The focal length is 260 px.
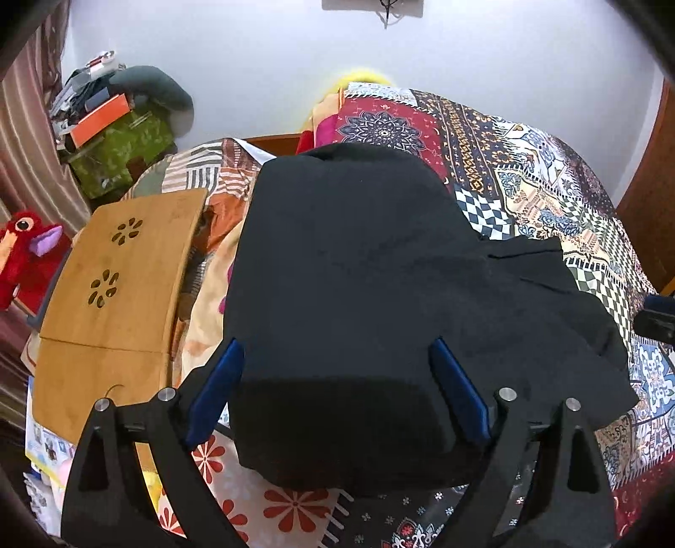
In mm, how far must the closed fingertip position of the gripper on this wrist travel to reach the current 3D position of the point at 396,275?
45

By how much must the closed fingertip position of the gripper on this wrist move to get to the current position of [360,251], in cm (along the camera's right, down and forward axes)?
(1.2, -4.6, 0.8)

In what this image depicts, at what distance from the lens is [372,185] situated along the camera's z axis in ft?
0.568

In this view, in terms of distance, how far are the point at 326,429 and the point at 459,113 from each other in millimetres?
538

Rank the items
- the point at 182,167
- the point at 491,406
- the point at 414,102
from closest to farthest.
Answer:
the point at 491,406 < the point at 414,102 < the point at 182,167

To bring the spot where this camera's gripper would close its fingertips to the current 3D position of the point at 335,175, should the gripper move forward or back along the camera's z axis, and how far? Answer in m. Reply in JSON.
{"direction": "forward", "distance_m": 0.048}

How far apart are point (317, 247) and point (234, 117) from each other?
50.16 inches

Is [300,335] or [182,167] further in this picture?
[182,167]

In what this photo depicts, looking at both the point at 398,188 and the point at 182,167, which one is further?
the point at 182,167

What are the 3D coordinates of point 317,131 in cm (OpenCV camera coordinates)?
(-3.2, -21.3, 34.7)

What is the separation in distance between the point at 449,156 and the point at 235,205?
1.491ft

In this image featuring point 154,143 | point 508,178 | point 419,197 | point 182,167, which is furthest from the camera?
point 154,143

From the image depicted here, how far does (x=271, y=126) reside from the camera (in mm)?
1094

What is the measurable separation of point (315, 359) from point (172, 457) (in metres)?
0.066

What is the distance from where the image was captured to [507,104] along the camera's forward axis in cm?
88.6

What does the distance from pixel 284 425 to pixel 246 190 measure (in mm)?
586

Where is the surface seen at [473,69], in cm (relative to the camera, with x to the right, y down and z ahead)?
(62.0, -93.4, 78.6)

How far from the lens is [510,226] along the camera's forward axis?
0.828 ft

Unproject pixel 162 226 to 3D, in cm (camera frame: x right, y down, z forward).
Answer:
(-30.6, -8.0, 36.9)

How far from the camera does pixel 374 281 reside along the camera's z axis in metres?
0.128

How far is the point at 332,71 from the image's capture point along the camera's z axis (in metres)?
0.880

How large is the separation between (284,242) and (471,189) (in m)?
0.263

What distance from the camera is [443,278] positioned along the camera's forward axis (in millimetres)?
137

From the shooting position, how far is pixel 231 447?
5.00 inches

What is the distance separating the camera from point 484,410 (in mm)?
59

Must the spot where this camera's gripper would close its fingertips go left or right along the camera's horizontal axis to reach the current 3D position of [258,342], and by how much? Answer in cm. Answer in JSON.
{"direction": "left", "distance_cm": 3.3}

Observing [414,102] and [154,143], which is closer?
[414,102]
